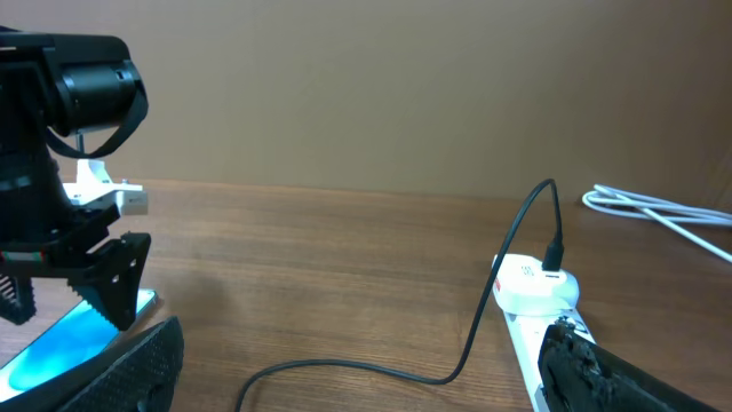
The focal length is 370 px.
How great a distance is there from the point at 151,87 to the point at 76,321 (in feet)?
1.321

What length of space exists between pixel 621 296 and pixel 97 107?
0.526 m

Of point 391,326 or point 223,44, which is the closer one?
point 391,326

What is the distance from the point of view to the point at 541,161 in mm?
602

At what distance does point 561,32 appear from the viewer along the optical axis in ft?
1.694

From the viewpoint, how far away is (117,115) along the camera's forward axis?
0.283m

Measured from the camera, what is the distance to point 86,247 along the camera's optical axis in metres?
0.271

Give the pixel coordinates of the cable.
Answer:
(474, 327)

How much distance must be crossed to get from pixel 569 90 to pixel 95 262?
0.613 metres

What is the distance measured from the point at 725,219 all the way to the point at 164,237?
2.689 feet

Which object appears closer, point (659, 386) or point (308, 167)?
point (659, 386)

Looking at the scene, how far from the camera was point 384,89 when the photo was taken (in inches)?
22.46

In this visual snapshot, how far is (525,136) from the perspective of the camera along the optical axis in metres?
0.586

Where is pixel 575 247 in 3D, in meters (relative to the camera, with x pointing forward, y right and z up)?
(0.493, 0.285, -0.057)

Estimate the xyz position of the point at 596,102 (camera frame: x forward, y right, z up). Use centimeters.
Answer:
(55.4, 35.3, 15.4)

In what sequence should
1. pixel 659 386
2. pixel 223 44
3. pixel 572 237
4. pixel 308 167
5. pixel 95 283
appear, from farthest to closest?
1. pixel 308 167
2. pixel 223 44
3. pixel 572 237
4. pixel 95 283
5. pixel 659 386

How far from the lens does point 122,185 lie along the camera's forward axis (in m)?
0.343

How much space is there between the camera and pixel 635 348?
33.6 centimetres
